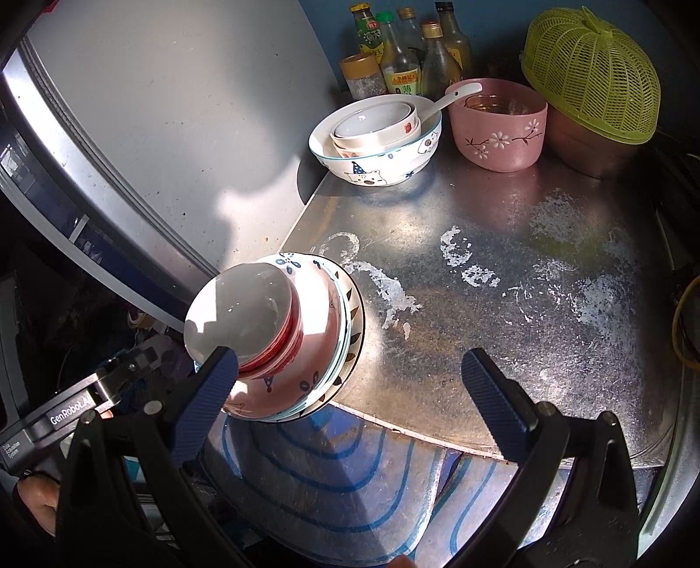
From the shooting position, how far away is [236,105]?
31.5 cm

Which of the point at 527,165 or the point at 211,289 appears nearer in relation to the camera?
the point at 211,289

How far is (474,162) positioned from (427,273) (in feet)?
0.650

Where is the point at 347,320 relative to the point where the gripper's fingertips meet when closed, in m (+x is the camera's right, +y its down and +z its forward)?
(0.000, 0.002, 0.111)

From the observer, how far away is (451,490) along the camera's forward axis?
0.555 ft

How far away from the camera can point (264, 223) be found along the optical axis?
0.426 meters

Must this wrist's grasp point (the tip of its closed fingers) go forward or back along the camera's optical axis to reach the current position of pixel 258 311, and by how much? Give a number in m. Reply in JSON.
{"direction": "forward", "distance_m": 0.097}

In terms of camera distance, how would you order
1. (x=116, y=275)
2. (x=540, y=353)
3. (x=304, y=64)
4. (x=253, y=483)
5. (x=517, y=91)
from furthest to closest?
1. (x=116, y=275)
2. (x=304, y=64)
3. (x=517, y=91)
4. (x=253, y=483)
5. (x=540, y=353)

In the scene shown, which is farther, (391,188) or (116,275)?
(116,275)

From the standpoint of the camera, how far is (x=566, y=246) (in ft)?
0.786

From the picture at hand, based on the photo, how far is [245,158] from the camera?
36.0cm

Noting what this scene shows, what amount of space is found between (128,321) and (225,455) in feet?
4.184

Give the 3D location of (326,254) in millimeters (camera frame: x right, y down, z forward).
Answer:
(-25, -30, 352)

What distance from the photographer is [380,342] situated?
0.267 m

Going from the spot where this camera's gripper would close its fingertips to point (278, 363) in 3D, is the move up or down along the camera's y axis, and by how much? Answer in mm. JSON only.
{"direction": "down", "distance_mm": 33}

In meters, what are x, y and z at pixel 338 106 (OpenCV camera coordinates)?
(-0.016, -0.384, 0.517)

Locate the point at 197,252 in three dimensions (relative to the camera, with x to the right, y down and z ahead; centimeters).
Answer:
(-20.4, -3.5, 33.0)

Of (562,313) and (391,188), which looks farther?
(391,188)

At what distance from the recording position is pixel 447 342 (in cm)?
24.2

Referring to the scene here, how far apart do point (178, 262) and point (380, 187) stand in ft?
1.019

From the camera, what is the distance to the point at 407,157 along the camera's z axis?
295 mm

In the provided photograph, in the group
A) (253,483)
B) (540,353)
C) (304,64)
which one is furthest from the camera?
(304,64)

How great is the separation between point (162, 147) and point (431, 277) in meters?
0.359

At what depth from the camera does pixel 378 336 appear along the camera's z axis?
0.272 metres

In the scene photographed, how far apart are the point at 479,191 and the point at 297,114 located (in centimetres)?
34.2

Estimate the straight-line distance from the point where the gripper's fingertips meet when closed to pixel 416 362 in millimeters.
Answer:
139

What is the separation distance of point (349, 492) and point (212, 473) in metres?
0.179
